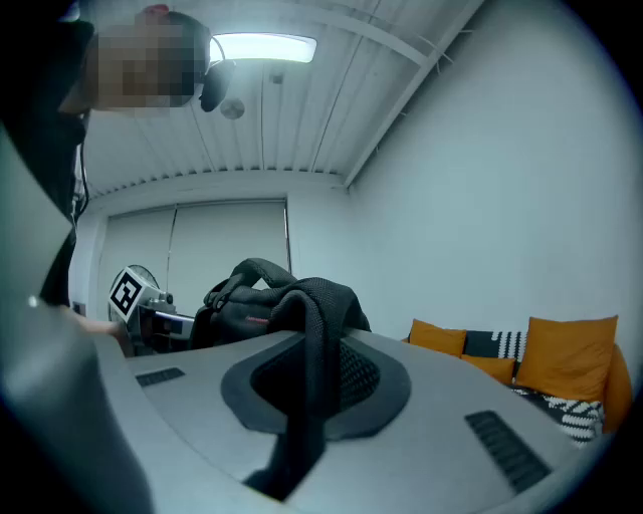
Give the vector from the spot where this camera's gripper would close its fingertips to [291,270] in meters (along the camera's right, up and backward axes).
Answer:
(-0.366, -0.147, -1.710)

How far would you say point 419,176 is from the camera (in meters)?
1.20

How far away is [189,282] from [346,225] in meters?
2.30

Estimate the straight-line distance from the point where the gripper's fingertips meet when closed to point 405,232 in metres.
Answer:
1.62

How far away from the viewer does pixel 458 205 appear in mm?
904

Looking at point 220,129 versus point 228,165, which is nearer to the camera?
point 220,129

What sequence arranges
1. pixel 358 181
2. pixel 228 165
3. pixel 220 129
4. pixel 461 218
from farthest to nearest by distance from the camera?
pixel 358 181, pixel 228 165, pixel 220 129, pixel 461 218

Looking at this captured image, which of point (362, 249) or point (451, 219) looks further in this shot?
point (362, 249)

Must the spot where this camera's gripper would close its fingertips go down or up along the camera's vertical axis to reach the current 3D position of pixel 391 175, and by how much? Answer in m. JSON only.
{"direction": "up", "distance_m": 0.949}

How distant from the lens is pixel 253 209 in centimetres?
204.4

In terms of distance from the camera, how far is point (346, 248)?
2044 millimetres

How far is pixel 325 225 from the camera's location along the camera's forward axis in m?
2.05

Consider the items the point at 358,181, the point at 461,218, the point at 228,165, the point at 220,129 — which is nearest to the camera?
the point at 461,218

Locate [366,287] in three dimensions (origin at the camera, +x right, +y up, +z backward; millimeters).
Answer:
(586, -451, -1977)

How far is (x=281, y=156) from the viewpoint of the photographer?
176.4 cm

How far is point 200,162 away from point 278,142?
109.0cm

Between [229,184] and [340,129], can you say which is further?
[229,184]

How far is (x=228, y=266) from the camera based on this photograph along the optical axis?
5.867 ft

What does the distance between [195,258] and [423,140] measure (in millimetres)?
2936

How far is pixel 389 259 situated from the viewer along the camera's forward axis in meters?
1.70

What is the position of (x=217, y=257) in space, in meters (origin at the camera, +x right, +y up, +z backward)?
(-1.388, -0.045, -1.779)

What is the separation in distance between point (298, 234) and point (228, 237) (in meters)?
0.98

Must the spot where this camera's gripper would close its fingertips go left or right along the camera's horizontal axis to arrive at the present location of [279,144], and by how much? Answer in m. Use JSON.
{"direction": "left", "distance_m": 0.511}

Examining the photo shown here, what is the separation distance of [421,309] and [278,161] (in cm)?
244.4

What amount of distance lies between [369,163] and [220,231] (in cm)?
223.8

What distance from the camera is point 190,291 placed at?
159.0 cm

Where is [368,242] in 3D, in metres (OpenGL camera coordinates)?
(0.626, 0.161, -2.038)
